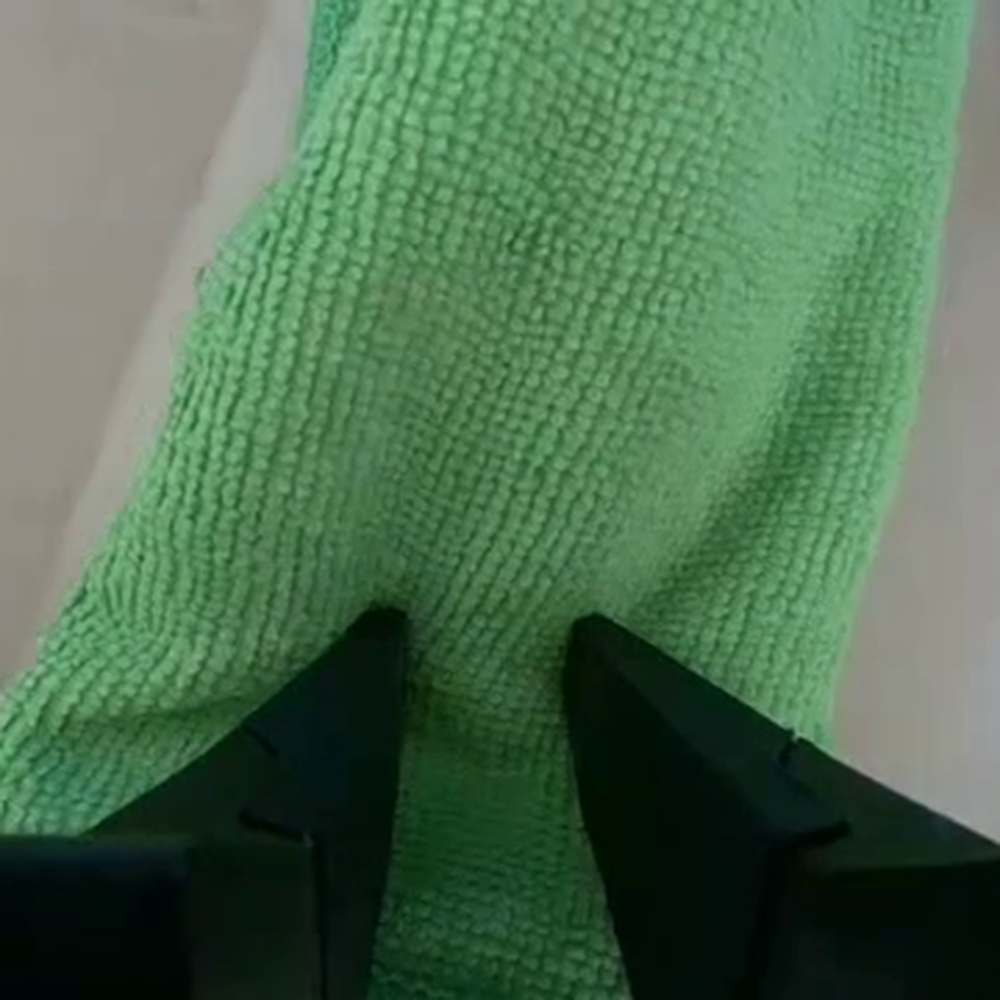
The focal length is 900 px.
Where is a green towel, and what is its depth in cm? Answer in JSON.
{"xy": [543, 404], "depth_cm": 9.8}
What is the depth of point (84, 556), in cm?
9.7
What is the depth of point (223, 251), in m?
0.095
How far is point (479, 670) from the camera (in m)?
0.101
